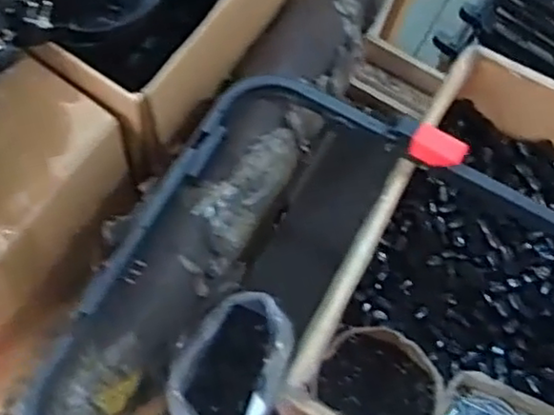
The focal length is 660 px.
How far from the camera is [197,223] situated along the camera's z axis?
2.401 ft

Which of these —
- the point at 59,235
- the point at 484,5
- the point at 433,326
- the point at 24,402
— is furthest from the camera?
the point at 484,5

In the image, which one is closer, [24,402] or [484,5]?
[24,402]

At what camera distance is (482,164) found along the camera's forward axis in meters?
0.936

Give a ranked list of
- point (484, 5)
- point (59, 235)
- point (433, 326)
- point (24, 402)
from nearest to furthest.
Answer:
point (24, 402), point (59, 235), point (433, 326), point (484, 5)

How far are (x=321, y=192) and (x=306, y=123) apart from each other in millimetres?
297

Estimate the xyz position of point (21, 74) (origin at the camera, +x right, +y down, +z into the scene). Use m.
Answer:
(-0.277, -0.144, 0.713)

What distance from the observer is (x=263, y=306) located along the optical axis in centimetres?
79.3

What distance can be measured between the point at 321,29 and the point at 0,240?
468 mm

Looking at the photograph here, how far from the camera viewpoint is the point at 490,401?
842mm

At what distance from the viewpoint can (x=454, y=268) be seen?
92.6cm

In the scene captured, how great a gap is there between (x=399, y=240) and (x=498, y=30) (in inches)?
38.25

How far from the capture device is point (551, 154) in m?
0.935

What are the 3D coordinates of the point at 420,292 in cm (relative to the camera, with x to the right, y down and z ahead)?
(19.9, 11.8, 91.5)

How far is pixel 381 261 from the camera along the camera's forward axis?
901mm

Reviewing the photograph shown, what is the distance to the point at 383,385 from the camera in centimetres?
82.3

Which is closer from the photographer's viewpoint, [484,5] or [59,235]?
[59,235]

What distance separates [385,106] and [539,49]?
835 millimetres

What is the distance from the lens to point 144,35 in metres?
0.775

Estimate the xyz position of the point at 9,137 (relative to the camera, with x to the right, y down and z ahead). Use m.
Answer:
(-0.288, -0.075, 0.707)

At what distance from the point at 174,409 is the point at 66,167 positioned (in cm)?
30.4

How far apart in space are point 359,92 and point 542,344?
0.448 metres

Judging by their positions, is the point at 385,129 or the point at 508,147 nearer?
the point at 385,129
